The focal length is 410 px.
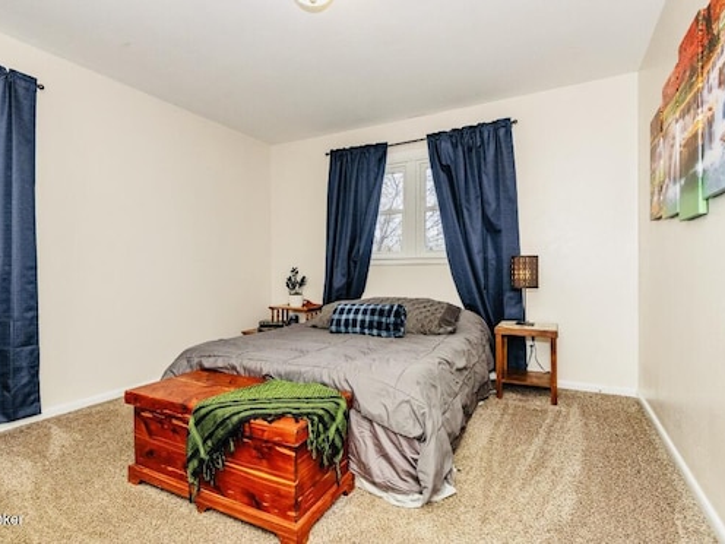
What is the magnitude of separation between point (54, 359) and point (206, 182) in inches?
76.3

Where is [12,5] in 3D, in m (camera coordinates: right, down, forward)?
(-1.89, -1.44, 2.14)

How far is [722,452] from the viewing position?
1.51 m

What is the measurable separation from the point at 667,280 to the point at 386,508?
190cm

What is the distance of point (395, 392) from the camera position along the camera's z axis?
1782mm

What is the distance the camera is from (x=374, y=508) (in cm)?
168

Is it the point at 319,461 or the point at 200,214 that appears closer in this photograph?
the point at 319,461

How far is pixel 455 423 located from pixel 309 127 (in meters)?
3.17

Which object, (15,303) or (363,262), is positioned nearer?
(15,303)

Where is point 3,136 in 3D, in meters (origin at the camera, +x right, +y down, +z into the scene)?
(-2.11, -0.79, 2.32)

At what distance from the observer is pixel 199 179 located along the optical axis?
3745mm

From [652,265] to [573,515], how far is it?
67.7 inches

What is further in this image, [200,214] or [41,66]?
[200,214]

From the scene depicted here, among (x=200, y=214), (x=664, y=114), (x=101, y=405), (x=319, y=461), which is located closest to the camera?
(x=319, y=461)

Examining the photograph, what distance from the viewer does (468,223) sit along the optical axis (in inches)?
139

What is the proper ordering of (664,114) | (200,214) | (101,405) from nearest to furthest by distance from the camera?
(664,114), (101,405), (200,214)

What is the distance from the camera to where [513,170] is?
11.2ft

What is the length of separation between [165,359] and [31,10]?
2521 mm

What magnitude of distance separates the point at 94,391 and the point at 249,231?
6.78 feet

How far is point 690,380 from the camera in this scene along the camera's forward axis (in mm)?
1858

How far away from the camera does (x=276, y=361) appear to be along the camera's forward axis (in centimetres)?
208

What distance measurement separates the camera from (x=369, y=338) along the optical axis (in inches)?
107

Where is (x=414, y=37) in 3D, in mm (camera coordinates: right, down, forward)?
(314, -1446, 2547)
